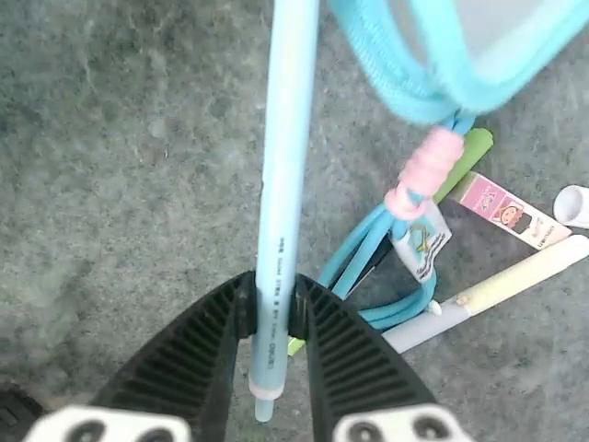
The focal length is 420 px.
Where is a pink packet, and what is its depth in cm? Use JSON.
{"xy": [475, 192], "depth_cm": 19.2}
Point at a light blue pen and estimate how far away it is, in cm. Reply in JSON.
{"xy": [293, 45], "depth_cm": 10.2}
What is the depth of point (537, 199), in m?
0.21
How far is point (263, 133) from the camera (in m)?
0.19
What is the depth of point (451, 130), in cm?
14.9
